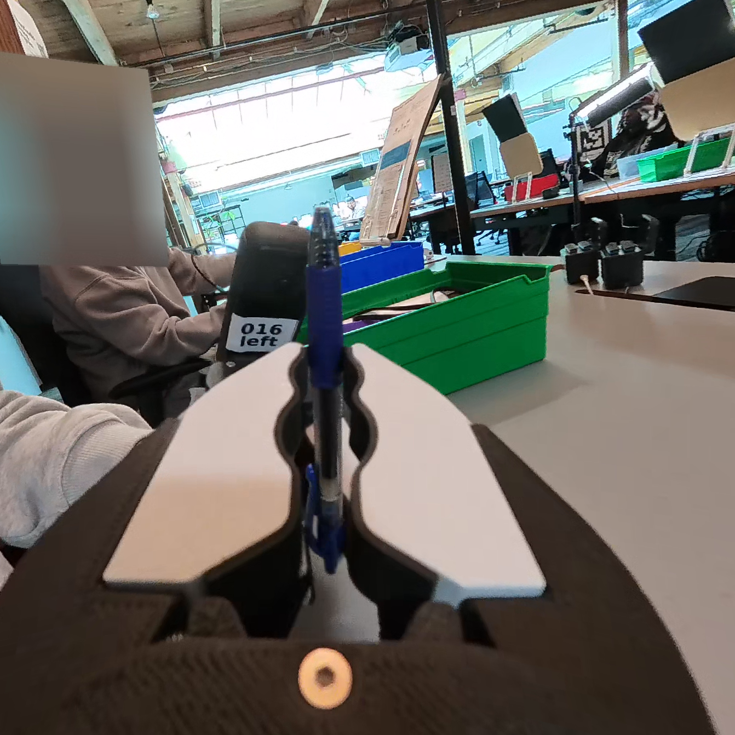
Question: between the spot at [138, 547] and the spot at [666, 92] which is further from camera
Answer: spot at [666, 92]

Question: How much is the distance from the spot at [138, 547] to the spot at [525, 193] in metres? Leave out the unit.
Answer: 3.156

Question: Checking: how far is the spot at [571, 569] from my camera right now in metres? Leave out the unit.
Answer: 0.070

